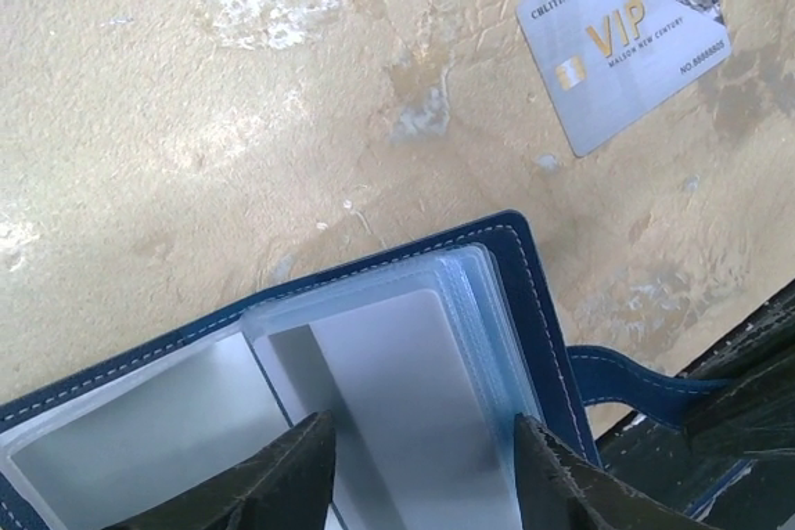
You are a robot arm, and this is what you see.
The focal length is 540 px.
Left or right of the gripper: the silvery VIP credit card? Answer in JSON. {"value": "right"}
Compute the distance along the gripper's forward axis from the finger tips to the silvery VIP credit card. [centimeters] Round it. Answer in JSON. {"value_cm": 12}
